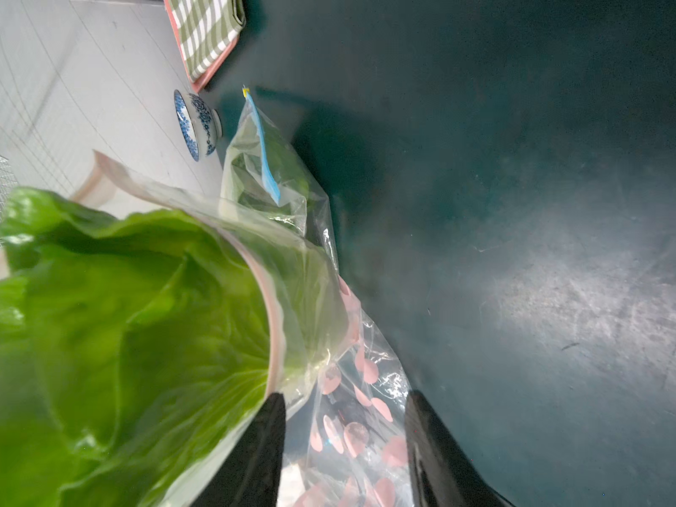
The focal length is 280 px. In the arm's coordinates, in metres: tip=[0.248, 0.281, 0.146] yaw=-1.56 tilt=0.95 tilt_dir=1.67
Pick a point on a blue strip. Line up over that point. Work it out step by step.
Blue strip: at (270, 185)
Going straight down, the gripper lands at: (539, 267)
Error right in the image ≈ -0.172 m
Error up in the image ≈ 0.015 m
Image right, in the arm's axes = (cos(yaw), sin(yaw)) = (cos(-1.56), sin(-1.56)) = (0.011, -1.000)
Image up, in the arm's axes = (-sin(yaw), cos(yaw)) = (1.000, 0.011)
Move = error right · image right + error up · image up = -0.172 · (0.011, -1.000) + 0.015 · (1.000, 0.011) = (0.013, 0.172) m
New position = tip + move = (0.248, 0.281) + (0.013, 0.172) = (0.261, 0.453) m
Length of the move = √(0.013² + 0.172²) = 0.172 m
Lined up to begin with (within 0.02 m)? 0.172 ≥ 0.02, so no
